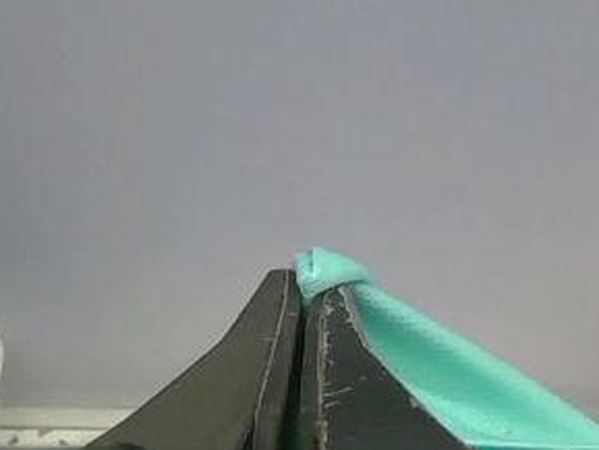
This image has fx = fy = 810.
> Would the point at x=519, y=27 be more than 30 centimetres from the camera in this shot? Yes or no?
Yes.
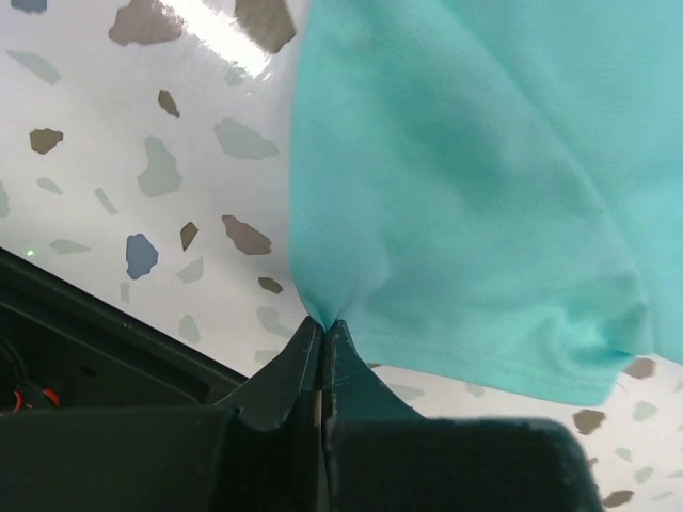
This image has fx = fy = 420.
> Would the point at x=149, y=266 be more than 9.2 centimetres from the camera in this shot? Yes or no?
Yes.
